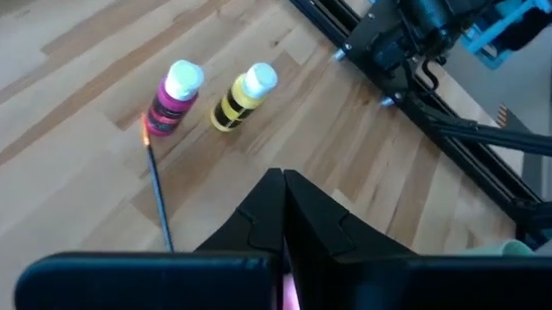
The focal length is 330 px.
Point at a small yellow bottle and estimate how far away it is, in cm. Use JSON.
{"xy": [254, 83], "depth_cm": 29.2}
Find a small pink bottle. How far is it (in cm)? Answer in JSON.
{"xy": [177, 96], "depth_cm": 26.8}
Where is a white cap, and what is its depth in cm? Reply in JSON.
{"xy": [185, 77], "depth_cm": 25.9}
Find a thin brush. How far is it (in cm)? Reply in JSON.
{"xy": [142, 119], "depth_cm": 33.3}
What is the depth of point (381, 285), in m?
0.04
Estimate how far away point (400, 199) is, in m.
0.45
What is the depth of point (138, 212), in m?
0.30
